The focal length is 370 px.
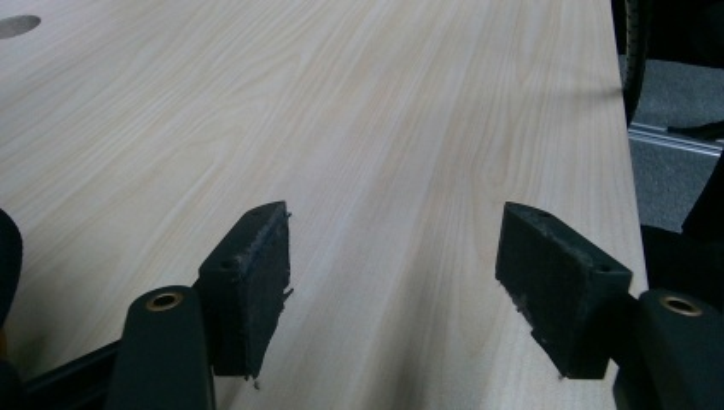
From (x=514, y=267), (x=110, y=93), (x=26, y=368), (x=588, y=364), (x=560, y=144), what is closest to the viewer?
(x=588, y=364)

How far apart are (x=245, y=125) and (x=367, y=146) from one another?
0.267ft

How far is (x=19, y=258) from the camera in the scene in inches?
4.54

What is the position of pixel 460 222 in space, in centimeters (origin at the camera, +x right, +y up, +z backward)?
(5.0, -0.9, -18.3)

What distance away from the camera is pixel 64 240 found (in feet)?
0.601

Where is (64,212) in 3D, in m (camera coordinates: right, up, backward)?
(-0.157, -0.004, -0.194)

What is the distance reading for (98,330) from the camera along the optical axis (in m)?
0.153

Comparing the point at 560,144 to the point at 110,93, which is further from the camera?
the point at 110,93

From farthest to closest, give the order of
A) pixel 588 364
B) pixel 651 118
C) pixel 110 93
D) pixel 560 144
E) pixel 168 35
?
1. pixel 651 118
2. pixel 168 35
3. pixel 110 93
4. pixel 560 144
5. pixel 588 364

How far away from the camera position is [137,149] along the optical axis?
0.225 m

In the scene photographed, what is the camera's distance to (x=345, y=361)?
0.469 feet

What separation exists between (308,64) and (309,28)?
6.0 centimetres

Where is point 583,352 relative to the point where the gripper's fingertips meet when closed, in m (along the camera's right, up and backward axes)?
(0.033, -0.023, 0.040)

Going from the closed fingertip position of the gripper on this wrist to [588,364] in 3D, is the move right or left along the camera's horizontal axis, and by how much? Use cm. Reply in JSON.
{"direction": "right", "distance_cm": 3.5}

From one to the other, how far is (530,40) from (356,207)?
22.2cm

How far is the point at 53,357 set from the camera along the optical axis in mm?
147

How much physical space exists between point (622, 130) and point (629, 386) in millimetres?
211

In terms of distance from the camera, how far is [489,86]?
0.258 metres

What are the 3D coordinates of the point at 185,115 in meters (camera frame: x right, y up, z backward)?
(-0.117, 0.059, -0.245)

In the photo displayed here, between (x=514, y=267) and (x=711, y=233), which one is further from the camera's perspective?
(x=711, y=233)

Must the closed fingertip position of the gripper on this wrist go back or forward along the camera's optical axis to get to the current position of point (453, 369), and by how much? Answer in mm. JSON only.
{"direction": "forward", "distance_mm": 27}

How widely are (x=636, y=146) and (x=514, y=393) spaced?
140.0cm

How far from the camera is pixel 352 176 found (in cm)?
20.5

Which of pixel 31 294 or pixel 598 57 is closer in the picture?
pixel 31 294

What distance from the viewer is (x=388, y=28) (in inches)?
12.48

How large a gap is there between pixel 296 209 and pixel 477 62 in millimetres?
186

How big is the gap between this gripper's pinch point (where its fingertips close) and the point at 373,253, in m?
0.064
